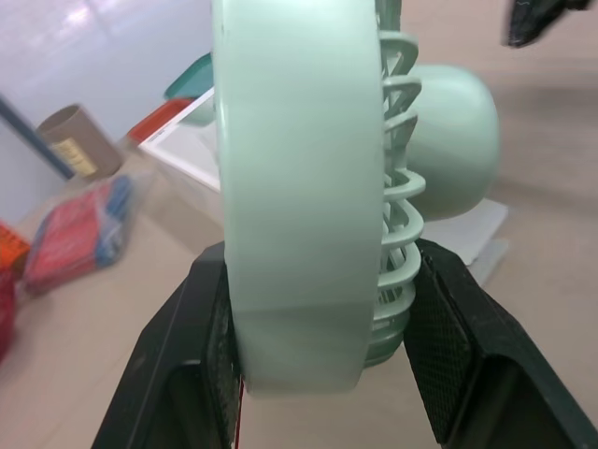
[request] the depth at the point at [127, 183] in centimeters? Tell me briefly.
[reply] About 49.6 cm.
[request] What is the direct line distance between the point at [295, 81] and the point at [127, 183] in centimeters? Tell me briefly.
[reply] approx 49.5 cm
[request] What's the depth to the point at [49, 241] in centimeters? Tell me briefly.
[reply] 43.8 cm.
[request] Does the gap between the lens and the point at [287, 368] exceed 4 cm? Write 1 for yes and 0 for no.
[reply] 1
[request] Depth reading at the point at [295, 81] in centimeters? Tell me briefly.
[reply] 5.9 cm from the camera.
